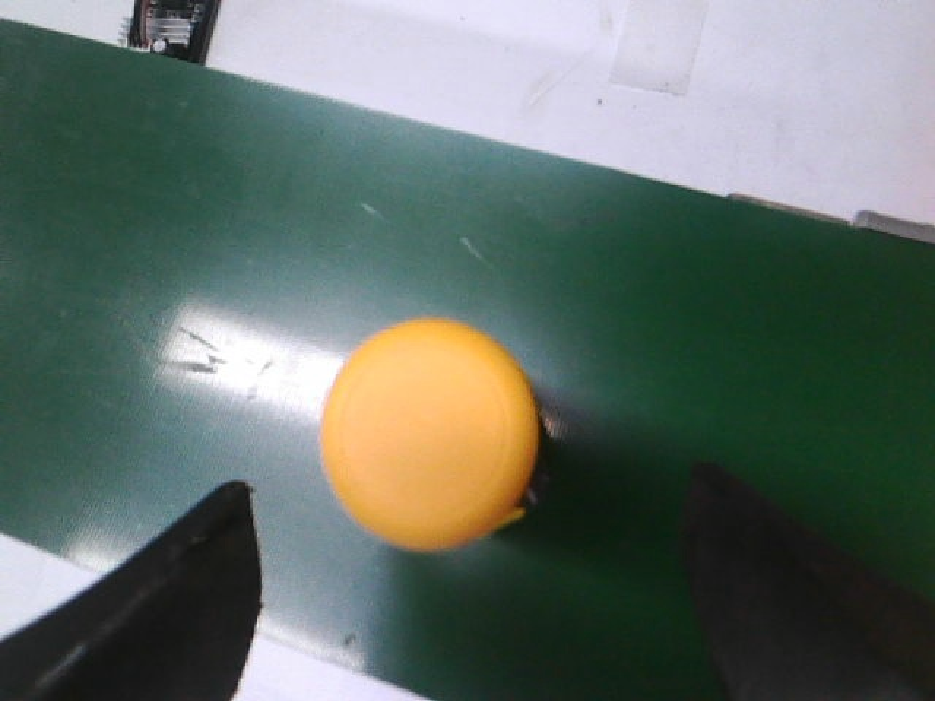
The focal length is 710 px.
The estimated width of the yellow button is 37 millimeters.
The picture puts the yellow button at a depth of 120 millimeters.
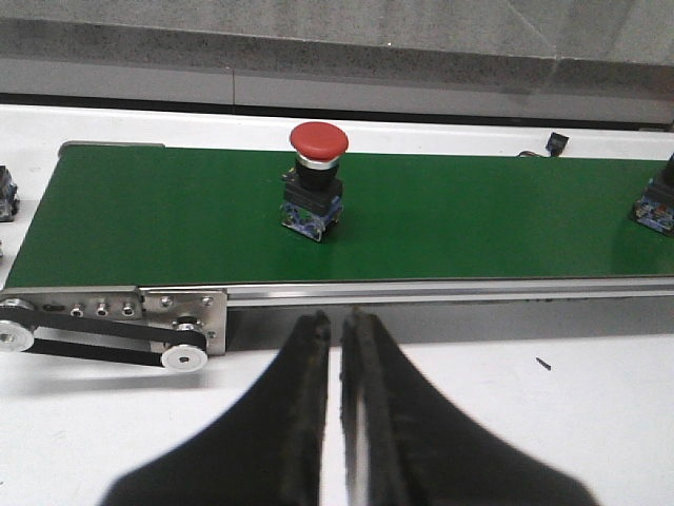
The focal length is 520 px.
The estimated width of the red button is 36 millimeters.
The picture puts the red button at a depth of 326 millimeters.
